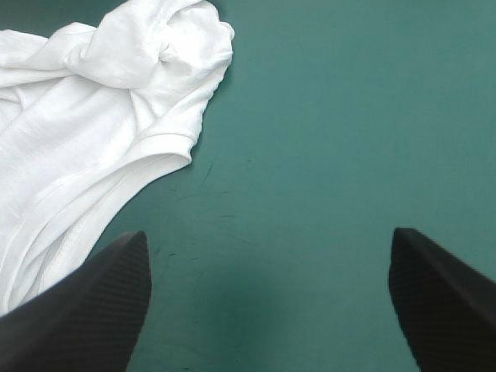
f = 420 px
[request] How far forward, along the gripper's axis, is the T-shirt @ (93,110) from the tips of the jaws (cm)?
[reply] 27.2 centimeters
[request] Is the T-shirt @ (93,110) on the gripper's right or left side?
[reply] left
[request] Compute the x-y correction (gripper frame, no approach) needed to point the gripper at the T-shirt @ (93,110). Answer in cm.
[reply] left: 15.8 centimeters and down: 3.0 centimeters
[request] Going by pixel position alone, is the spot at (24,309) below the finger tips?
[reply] yes
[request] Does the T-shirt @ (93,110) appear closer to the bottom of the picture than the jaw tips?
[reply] no
